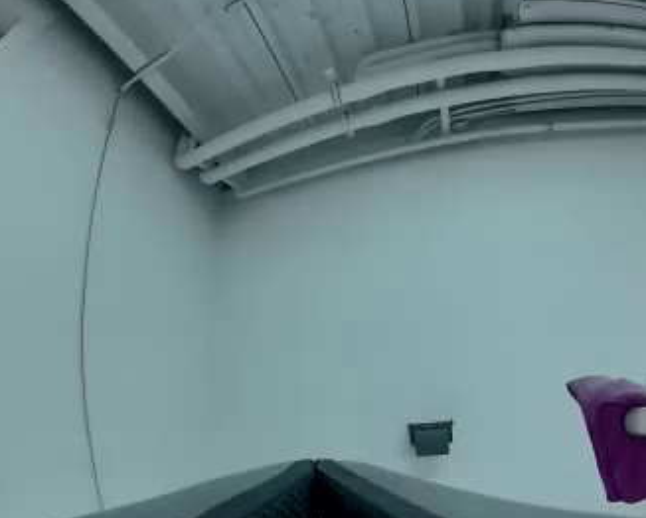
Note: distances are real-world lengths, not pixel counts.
**Question:** How far off is pixel (269, 230) from pixel (475, 449)?
**Answer:** 1.61 m

**Question:** I want to know how far pixel (261, 133) is from the camera.
**Answer:** 1.57 m

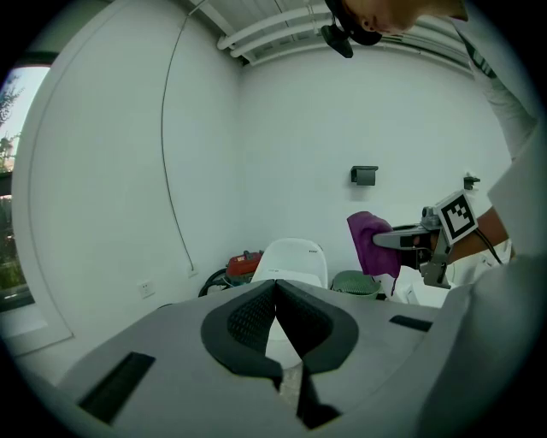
**Question:** How far off is the toilet near (292, 257) from pixel (280, 179)?
**Answer:** 0.68 m

**Question:** I want to know how far pixel (230, 148) is from the camera.
**Answer:** 1.12 m

